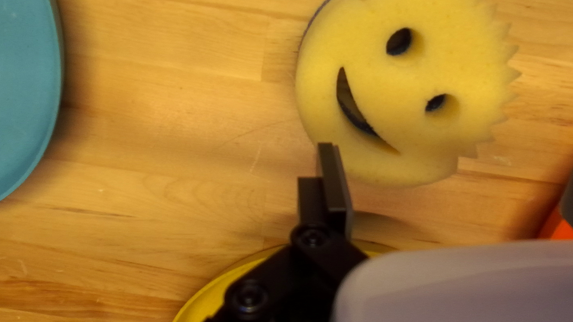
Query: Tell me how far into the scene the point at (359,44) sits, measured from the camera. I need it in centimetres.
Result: 18.1 cm
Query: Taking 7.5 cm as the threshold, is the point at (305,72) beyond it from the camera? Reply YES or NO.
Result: YES
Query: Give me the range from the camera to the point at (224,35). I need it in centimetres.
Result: 21.9 cm
